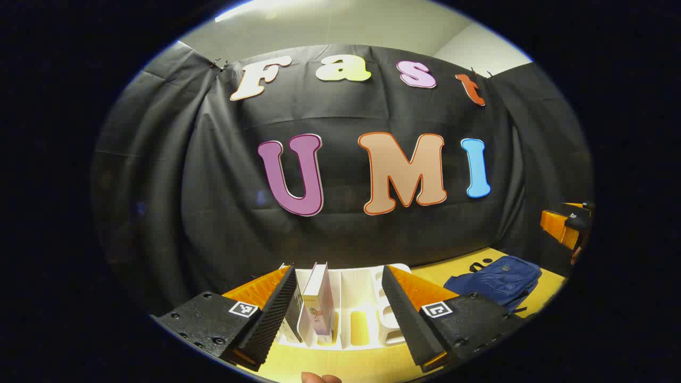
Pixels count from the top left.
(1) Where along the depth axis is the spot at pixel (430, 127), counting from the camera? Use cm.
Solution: I'd say 58.8 centimetres.
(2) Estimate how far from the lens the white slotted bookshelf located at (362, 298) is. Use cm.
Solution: 43.8 centimetres, roughly.
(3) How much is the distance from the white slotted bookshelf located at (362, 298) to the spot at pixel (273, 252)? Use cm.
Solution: Around 46.3 centimetres, point to point.
